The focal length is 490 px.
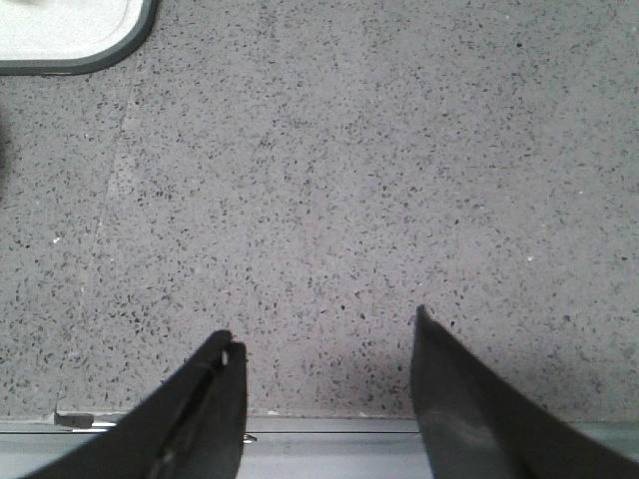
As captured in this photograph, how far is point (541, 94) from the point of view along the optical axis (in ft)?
0.939

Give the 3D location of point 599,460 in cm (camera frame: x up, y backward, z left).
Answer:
(-2.9, -6.2, -3.6)

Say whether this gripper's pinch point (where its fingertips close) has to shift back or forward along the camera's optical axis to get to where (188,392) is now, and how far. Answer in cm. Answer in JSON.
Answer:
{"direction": "back", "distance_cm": 3.2}

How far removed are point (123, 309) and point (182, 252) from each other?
0.038 metres

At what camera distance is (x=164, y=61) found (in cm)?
30.7

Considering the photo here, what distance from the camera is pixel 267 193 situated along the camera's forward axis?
263 mm

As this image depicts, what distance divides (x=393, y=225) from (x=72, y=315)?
0.163 metres

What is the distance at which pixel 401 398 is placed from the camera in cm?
21.6

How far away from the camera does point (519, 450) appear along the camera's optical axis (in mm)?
65

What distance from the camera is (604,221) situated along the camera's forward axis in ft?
0.819

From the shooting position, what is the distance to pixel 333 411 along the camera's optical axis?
0.702 feet

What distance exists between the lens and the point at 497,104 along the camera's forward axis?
28.4 cm

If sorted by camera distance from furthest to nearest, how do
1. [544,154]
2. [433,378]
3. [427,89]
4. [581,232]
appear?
[427,89] > [544,154] > [581,232] > [433,378]

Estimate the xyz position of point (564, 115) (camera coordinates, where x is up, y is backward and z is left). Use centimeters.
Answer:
(6.4, -27.9, -14.0)

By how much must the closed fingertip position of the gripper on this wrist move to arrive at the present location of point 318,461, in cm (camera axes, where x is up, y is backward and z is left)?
(-6.7, -9.3, 0.2)

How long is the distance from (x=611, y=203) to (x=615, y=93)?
0.075m

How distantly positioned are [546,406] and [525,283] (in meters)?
0.055

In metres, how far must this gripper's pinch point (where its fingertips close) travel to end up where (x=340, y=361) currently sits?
0.111

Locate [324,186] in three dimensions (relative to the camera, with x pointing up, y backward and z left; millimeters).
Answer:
(23, -264, -5)

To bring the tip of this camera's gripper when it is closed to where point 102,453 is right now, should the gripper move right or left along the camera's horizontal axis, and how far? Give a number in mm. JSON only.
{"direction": "left", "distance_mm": 32}

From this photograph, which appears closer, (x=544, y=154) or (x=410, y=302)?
(x=410, y=302)

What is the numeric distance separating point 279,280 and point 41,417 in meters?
0.119

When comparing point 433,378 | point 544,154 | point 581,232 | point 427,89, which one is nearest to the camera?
point 433,378

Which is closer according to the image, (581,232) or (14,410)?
(14,410)

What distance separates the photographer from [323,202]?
0.851ft

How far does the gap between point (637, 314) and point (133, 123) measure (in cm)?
27.9

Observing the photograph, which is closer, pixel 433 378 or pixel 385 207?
pixel 433 378
